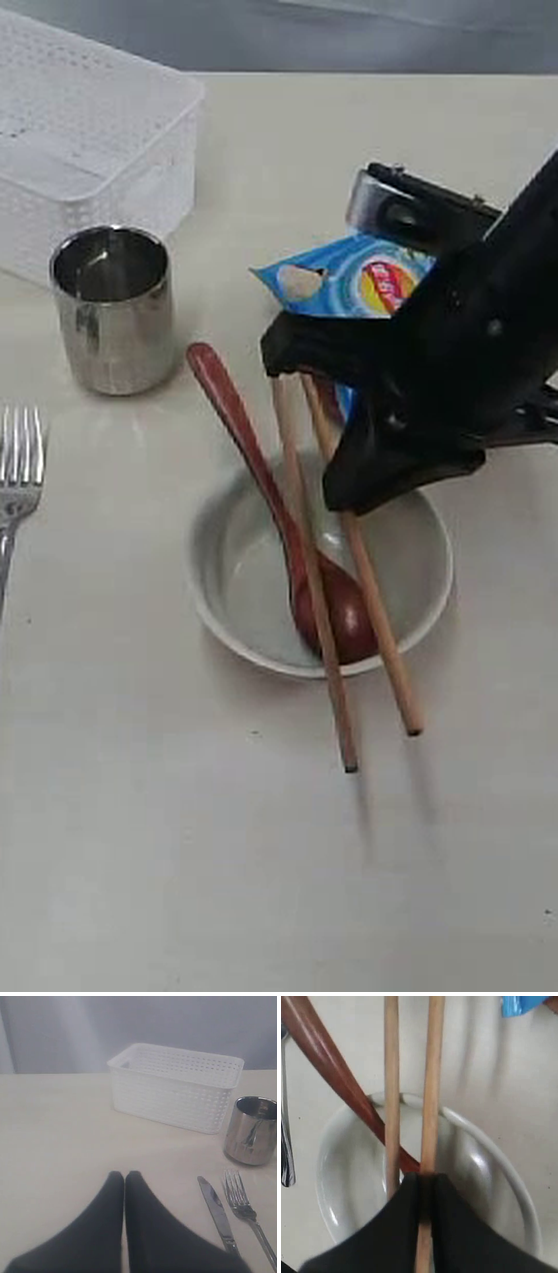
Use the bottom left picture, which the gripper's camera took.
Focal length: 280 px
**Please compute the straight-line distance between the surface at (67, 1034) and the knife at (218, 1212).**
Around 62.6 cm.

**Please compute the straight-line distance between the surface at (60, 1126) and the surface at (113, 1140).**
Around 10.3 cm.

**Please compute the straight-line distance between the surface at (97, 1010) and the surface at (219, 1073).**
Around 38.7 cm.

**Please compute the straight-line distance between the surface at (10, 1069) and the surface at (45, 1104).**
Around 31.5 cm.

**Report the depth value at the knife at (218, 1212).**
Around 34.9 cm.

